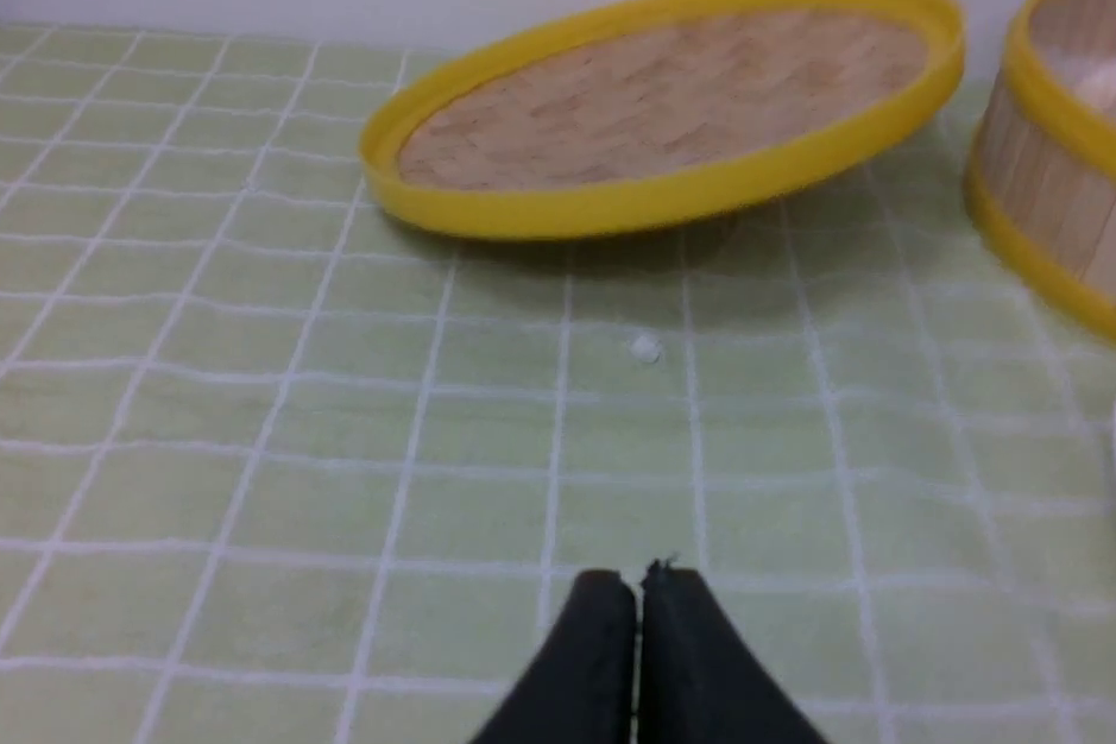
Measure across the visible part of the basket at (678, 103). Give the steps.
Actual size ~ 24.3 cm
Edge pixels: (366, 178), (962, 39)
Apparent size = sqrt((962 - 366)**2 + (178 - 39)**2) = 612 px
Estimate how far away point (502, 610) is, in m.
0.307
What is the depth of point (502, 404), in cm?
37.4
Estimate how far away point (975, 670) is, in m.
0.305
